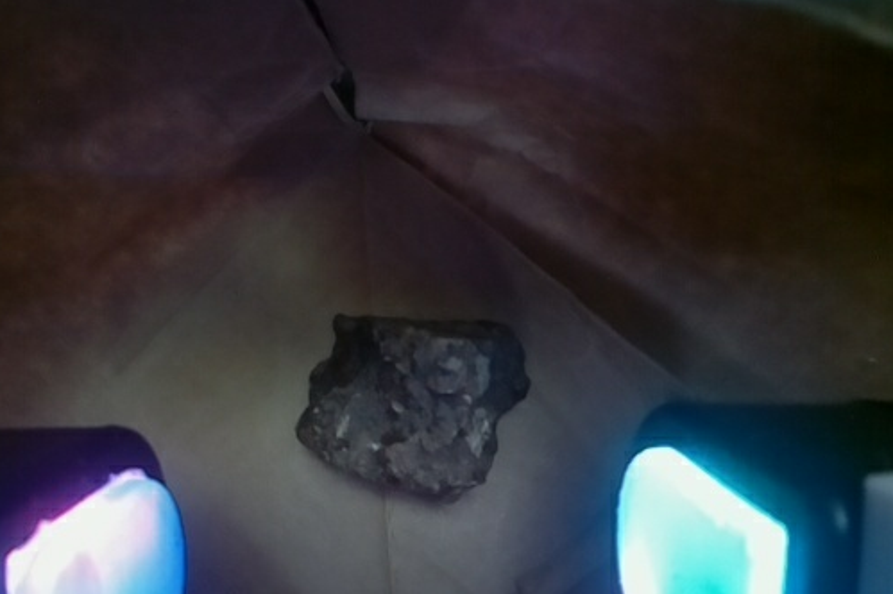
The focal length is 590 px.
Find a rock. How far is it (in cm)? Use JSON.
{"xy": [414, 405], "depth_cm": 8.9}
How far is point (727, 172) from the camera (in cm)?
9.0
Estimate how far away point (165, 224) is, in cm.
11.9
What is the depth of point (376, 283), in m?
0.12
